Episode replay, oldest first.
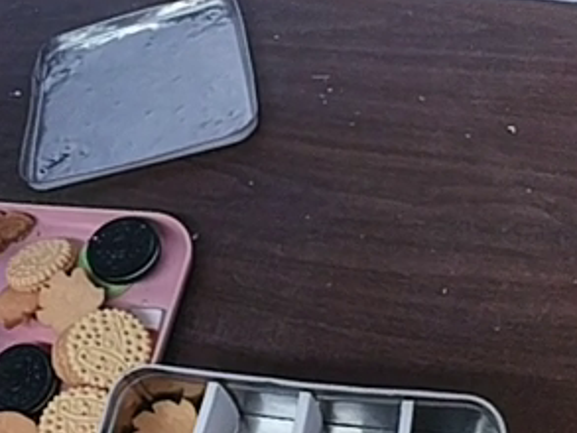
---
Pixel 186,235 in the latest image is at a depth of 0.41 metres.
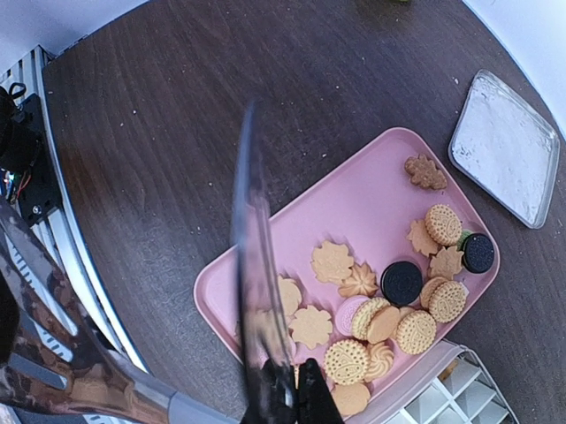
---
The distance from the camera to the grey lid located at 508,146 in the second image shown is 0.34 metres.
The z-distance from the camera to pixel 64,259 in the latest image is 0.29 metres.
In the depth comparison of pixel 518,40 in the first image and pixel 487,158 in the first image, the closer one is pixel 487,158 in the first image.
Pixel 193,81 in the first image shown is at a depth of 0.52 metres.
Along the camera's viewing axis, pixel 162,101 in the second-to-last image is 0.51 metres out.
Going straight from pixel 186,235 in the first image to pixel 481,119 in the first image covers 0.22 metres.
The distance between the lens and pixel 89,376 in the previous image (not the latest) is 0.35 metres.
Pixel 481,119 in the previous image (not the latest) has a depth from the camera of 0.45 metres.
